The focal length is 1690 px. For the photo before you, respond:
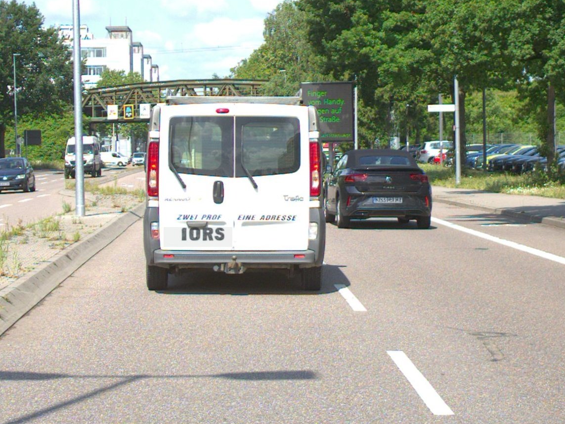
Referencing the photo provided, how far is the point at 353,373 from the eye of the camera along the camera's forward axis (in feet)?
37.7

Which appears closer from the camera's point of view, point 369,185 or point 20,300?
point 20,300

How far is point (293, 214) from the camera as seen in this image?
16.6 meters

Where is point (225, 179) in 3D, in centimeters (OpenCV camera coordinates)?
(-56, -31, 1656)

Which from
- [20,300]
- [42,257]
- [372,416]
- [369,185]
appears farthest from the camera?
[369,185]

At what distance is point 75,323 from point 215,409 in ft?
15.4

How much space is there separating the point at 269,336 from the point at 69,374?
270cm

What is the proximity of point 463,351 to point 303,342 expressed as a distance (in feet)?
4.24

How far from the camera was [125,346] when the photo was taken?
1296cm

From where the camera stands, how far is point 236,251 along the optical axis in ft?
54.5

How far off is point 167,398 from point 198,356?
1.93m

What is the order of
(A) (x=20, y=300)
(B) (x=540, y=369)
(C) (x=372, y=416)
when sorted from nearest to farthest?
(C) (x=372, y=416), (B) (x=540, y=369), (A) (x=20, y=300)

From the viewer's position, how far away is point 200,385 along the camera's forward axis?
1091 centimetres

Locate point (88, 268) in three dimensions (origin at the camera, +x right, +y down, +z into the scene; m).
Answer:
(-2.32, 0.67, 20.24)

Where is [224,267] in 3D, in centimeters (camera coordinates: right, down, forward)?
(-57, 54, 1655)

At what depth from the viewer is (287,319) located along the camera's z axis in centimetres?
1494

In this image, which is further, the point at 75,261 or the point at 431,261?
the point at 431,261

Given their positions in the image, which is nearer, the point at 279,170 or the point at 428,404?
the point at 428,404

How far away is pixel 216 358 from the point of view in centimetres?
1221

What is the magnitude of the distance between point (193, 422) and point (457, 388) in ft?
6.80

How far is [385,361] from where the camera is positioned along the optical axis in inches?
475

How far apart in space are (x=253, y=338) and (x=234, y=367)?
5.90 ft

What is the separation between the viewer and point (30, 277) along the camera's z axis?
1710cm
